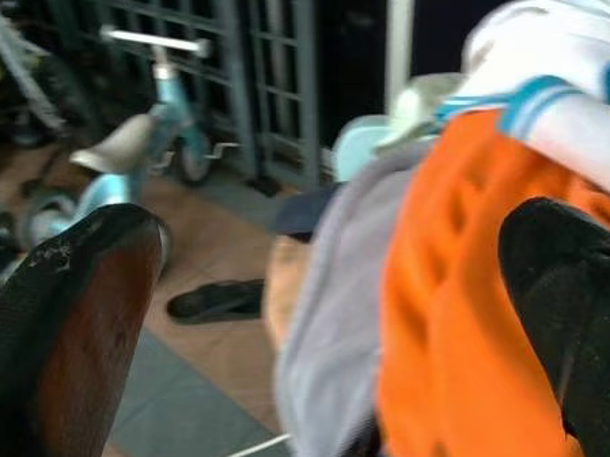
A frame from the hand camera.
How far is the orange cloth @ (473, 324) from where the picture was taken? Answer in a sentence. The picture puts the orange cloth @ (473, 324) at a depth of 186 mm.
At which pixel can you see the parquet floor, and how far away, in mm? I don't see the parquet floor anywhere in the frame.
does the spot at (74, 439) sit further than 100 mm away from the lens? nope
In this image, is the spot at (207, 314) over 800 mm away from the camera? yep
